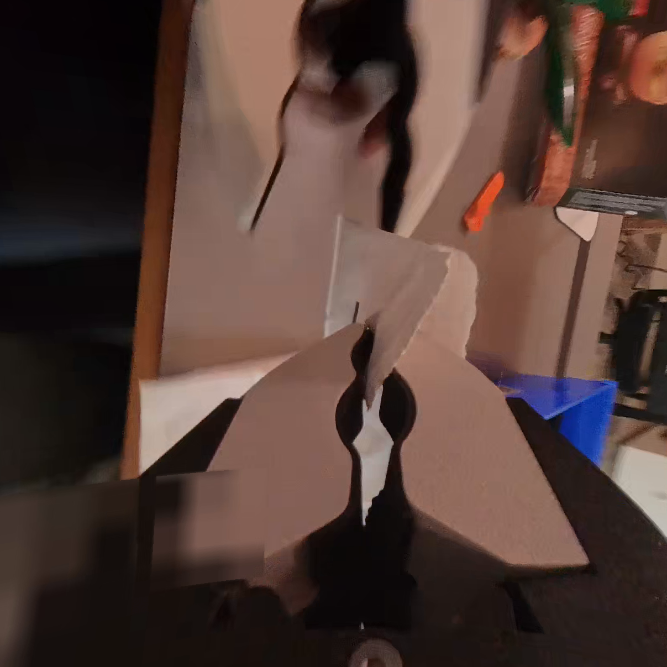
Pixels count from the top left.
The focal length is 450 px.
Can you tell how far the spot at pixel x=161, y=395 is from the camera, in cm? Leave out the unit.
21
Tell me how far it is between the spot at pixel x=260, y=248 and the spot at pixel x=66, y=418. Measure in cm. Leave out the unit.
14
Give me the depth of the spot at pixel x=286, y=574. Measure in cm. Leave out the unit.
6
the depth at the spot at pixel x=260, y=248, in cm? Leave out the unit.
25
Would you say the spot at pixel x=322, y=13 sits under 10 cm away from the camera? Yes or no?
No.
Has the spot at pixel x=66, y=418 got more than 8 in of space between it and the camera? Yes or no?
Yes.
